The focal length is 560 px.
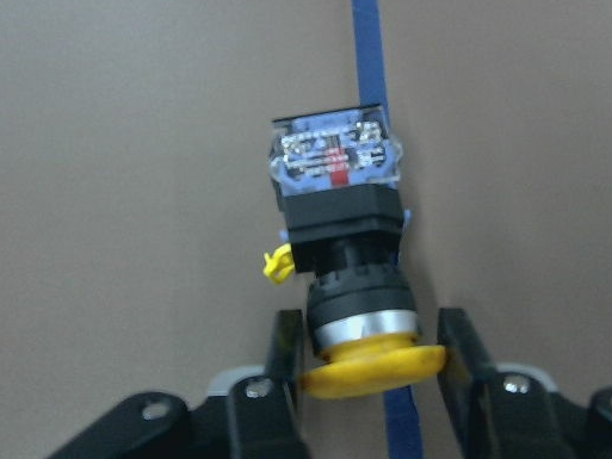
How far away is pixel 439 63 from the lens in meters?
0.195

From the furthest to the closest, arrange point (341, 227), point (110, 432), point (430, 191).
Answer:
point (430, 191) → point (341, 227) → point (110, 432)

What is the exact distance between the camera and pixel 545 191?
18.0 cm

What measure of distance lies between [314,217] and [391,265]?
2.5 centimetres

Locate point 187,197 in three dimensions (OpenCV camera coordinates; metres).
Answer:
(-0.038, -0.011, 0.184)

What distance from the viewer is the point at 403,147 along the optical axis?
18.6 centimetres

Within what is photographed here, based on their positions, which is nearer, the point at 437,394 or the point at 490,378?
the point at 490,378

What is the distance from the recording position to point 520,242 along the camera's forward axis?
175 mm

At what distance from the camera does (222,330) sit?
17.1 centimetres

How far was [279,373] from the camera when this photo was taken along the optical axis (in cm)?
12.3

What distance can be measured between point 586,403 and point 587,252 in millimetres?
46

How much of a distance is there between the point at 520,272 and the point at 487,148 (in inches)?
1.70

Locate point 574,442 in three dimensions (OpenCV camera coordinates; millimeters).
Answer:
(49, 39, 101)

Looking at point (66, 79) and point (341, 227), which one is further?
point (66, 79)

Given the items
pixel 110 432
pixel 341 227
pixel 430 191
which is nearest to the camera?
pixel 110 432

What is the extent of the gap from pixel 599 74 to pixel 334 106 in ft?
0.313

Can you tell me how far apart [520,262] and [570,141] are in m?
0.048

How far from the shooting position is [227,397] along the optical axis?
112mm

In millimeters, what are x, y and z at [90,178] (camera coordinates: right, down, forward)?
(-71, -17, 187)

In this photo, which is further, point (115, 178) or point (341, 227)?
point (115, 178)

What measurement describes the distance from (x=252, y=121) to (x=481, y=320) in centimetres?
9.9

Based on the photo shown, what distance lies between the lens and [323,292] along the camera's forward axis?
0.145 m

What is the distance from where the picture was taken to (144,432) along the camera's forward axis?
4.03 inches
